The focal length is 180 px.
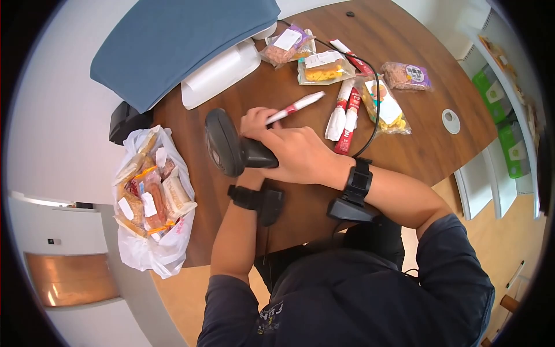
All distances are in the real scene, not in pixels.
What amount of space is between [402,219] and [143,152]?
0.621 metres

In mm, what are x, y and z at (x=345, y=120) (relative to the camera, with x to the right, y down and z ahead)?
(123, -96, 310)

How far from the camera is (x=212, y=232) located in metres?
0.374

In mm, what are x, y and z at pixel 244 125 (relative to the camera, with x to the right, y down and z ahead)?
(-69, -90, 338)

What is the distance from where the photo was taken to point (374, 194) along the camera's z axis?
0.234m

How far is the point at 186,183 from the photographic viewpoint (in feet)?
1.304

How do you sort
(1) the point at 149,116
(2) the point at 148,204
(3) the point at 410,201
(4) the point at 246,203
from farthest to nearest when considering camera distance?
(1) the point at 149,116, (2) the point at 148,204, (4) the point at 246,203, (3) the point at 410,201

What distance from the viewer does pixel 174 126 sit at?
458 mm

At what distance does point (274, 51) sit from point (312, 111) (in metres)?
0.162

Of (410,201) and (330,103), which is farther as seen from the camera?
(330,103)

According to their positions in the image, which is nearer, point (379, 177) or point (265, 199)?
point (379, 177)

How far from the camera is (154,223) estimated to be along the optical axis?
344 millimetres

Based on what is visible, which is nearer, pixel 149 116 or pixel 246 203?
pixel 246 203

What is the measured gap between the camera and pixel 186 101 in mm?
440

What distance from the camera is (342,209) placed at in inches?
9.78

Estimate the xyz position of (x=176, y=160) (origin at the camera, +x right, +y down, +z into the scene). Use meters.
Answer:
(-0.262, -0.029, 0.402)

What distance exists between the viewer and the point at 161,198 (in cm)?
34.8

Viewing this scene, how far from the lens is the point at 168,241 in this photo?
0.356 m

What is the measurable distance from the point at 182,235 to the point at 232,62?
45.3 centimetres

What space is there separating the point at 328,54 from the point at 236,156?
0.964 feet

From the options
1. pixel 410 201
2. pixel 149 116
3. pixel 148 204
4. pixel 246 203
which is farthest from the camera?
pixel 149 116

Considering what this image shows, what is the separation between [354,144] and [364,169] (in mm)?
88

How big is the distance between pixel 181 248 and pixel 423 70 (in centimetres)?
70.0
